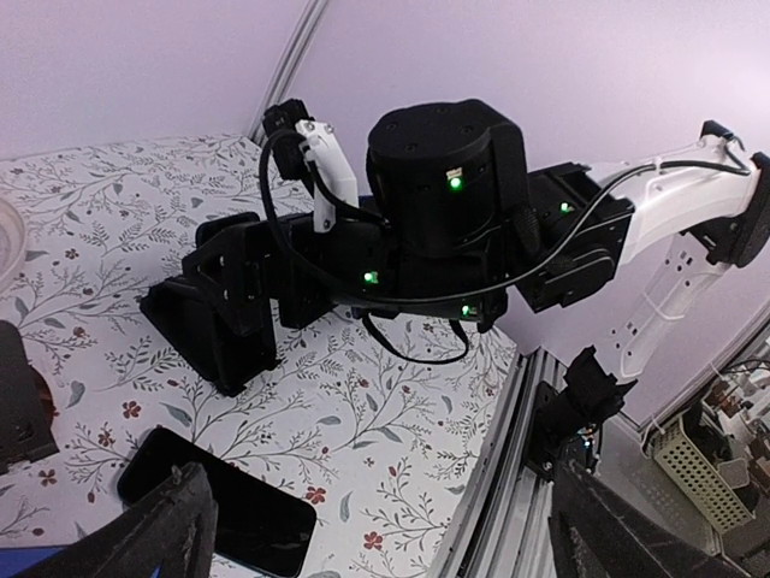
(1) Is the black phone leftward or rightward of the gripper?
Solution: From what I can see, left.
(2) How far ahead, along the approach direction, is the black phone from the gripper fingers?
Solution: 97 mm along the approach axis.
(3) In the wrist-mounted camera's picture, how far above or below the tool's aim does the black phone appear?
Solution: Moving 189 mm down aligns it.
